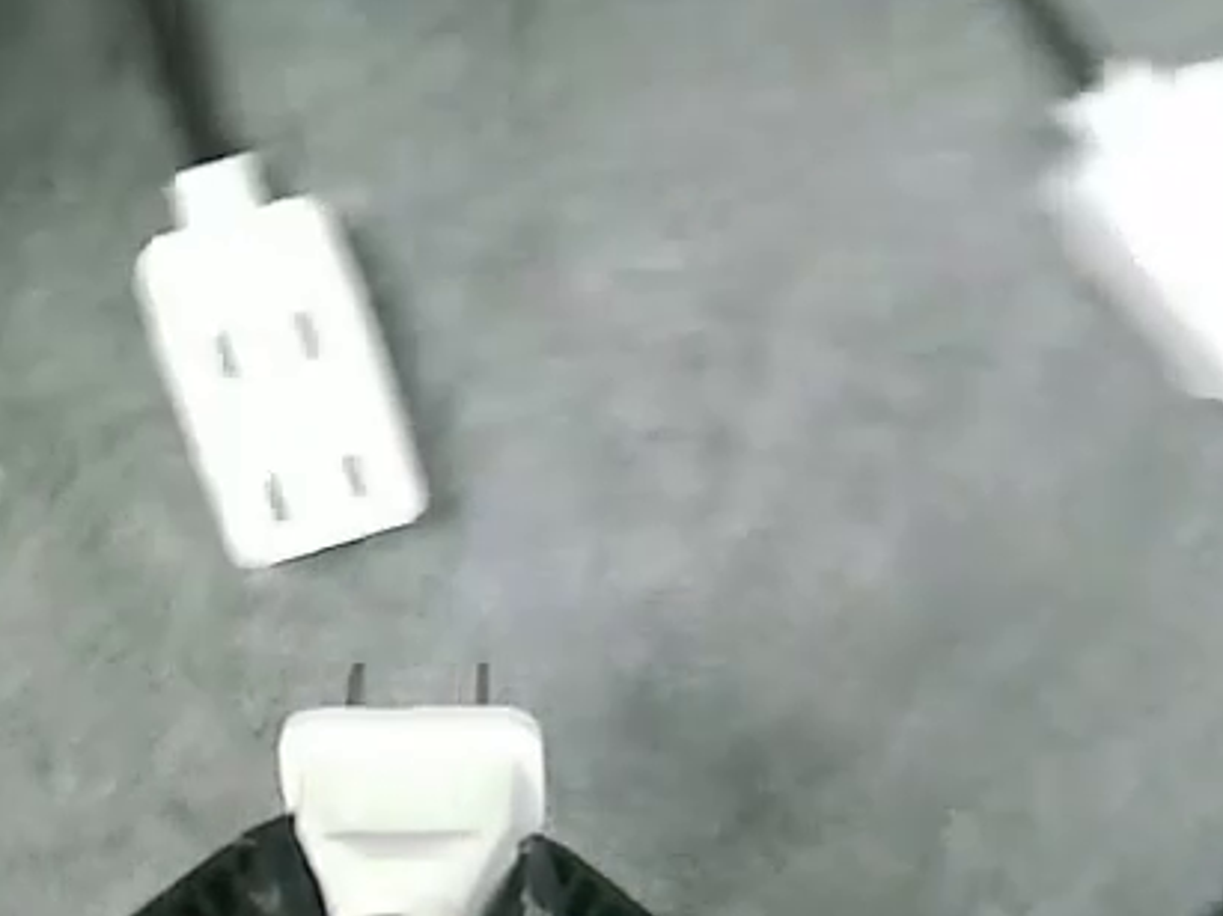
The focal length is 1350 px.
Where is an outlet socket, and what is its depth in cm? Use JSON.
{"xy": [284, 417], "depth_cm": 21.4}
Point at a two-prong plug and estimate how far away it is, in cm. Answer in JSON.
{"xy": [412, 786], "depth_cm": 12.7}
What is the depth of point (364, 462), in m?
0.216
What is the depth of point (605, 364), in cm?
23.8
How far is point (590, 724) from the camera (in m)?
0.255
